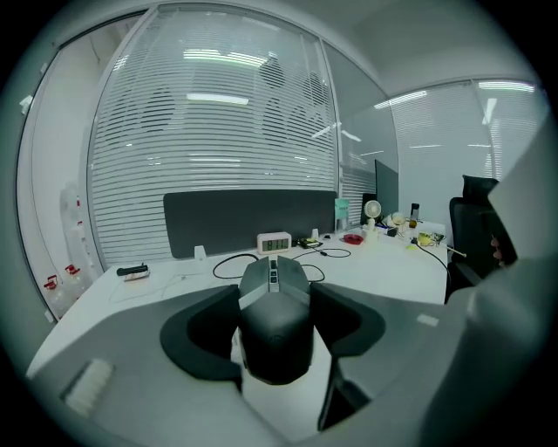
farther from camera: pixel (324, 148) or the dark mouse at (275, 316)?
pixel (324, 148)
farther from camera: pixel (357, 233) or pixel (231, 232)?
pixel (357, 233)
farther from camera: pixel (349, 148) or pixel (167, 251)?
pixel (349, 148)
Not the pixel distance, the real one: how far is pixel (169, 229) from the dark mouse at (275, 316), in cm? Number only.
48
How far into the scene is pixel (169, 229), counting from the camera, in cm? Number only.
38
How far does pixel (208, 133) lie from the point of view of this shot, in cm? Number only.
43
